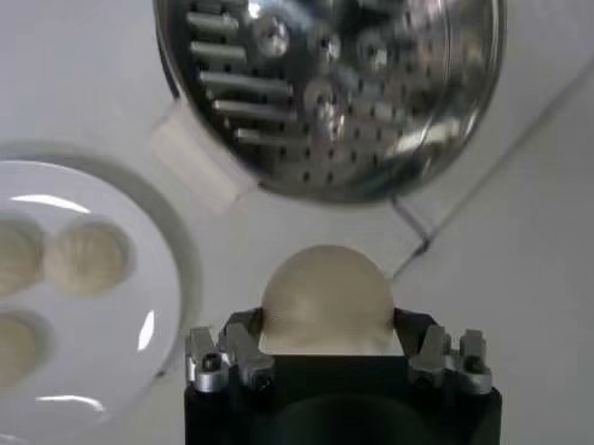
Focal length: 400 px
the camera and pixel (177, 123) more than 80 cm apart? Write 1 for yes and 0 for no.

0

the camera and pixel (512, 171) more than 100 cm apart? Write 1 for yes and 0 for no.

0

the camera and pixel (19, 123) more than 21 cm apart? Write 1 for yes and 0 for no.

1

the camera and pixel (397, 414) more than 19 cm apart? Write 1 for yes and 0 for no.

0

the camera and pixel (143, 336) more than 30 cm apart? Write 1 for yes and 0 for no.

1

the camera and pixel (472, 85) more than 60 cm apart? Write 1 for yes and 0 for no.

0

